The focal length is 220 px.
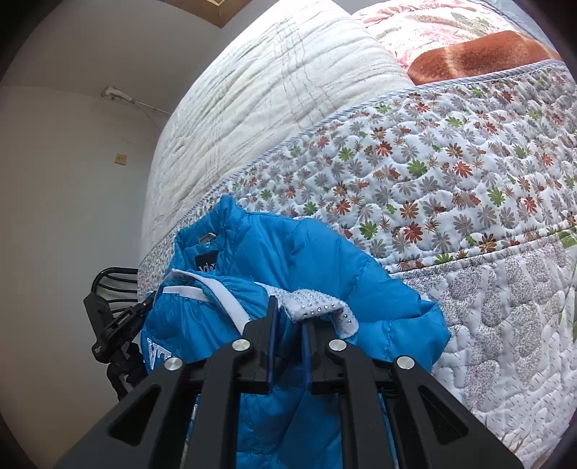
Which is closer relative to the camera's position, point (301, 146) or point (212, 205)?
point (301, 146)

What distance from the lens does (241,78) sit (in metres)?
0.363

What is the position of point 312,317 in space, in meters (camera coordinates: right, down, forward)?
(0.011, 0.032, 0.096)

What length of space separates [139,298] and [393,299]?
883 mm

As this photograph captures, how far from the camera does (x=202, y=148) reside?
41.3 cm

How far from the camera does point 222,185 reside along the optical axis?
0.315 meters

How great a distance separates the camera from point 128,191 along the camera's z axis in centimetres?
121.1

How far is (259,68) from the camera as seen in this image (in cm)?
32.1

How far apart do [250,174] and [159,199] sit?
0.493 metres

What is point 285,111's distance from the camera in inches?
9.62

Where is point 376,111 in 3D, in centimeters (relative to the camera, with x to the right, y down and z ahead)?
(7.7, -11.7, 15.8)

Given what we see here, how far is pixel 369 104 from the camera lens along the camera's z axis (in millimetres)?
165

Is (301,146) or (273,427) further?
(301,146)

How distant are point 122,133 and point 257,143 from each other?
1.678m

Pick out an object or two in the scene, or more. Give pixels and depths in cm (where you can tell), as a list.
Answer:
- pale ribbed blanket (260, 108): 28.5 cm
- bare white wall (65, 180)

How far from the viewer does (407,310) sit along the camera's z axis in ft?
0.358

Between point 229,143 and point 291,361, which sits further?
point 229,143

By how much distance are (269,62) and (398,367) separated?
451mm
